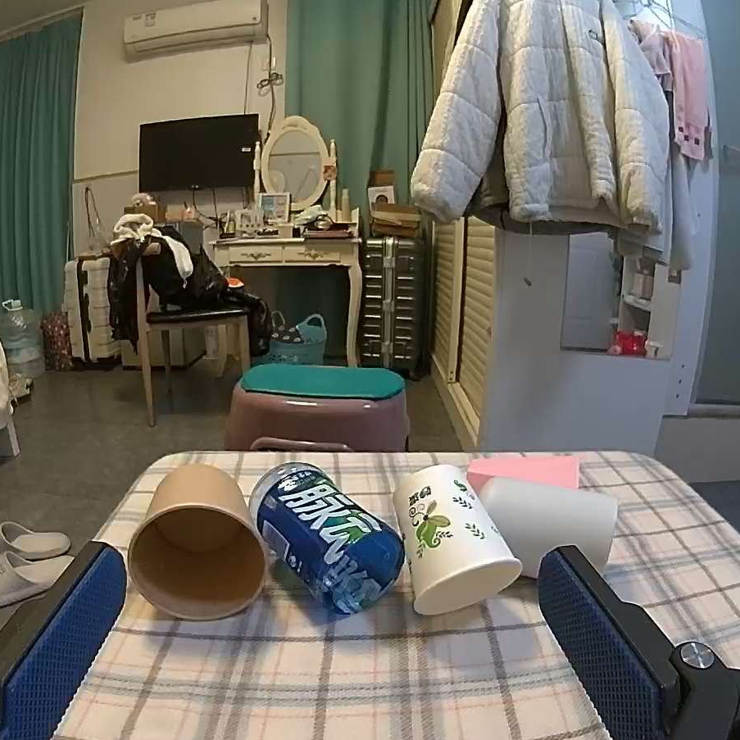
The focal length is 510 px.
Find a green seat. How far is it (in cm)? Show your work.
Pixel: (320, 400)
Edge pixels: (230, 406), (406, 409)
Size in pixels = √((406 − 230)² + (409 − 406)²) = 176 px
Actual size ≈ 31.9 cm
Depth = focal length × actual size ÷ size in pixels = 510 × 31.9 ÷ 176 = 92.4 cm
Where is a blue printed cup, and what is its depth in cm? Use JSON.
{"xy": [328, 537], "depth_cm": 29.5}
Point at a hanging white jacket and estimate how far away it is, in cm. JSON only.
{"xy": [545, 97], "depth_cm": 92.2}
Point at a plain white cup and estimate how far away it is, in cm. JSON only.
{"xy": [551, 524], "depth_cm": 29.9}
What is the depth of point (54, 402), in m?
2.186
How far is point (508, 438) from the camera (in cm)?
138.8
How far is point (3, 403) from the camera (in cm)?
148.8
